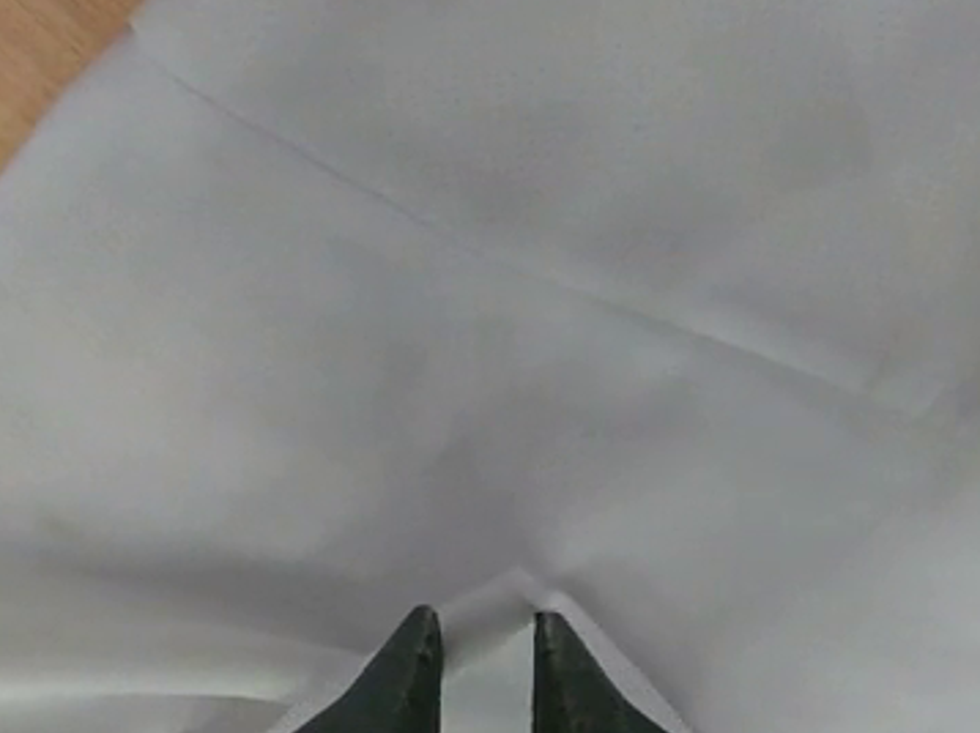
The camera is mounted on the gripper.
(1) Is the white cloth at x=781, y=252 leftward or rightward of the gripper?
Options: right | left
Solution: right
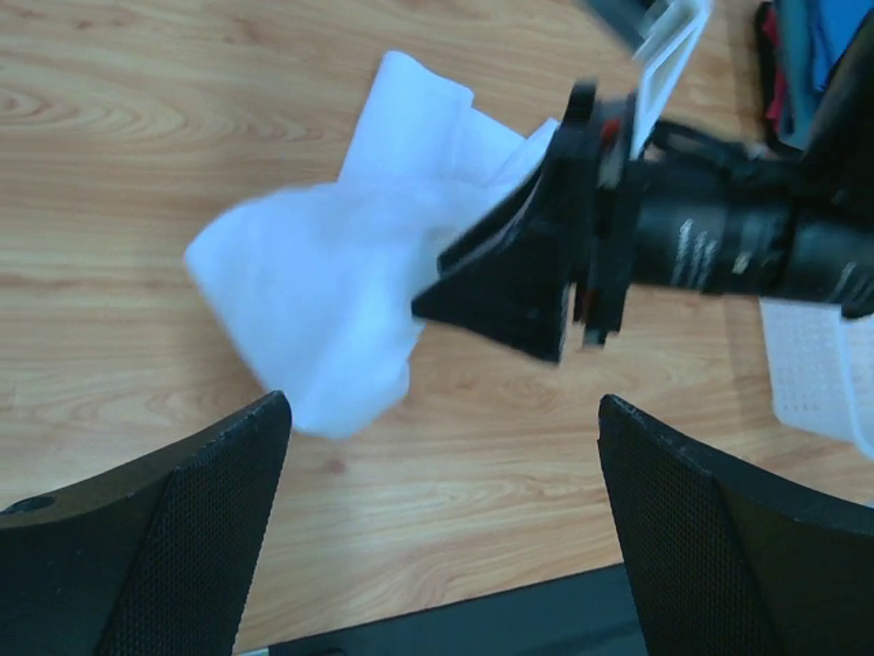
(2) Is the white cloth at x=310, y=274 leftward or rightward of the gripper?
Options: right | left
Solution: left
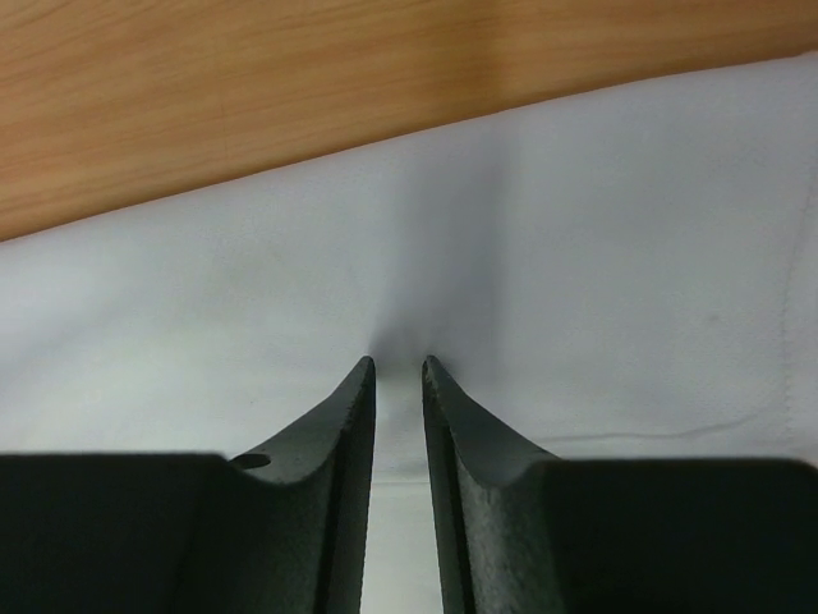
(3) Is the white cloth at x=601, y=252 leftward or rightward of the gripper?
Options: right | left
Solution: right
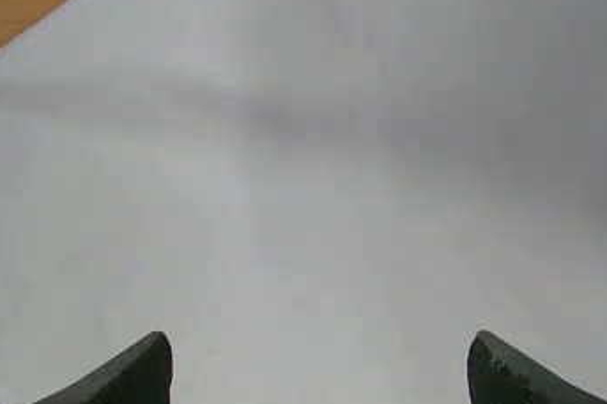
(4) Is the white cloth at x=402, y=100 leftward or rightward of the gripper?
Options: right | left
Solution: right
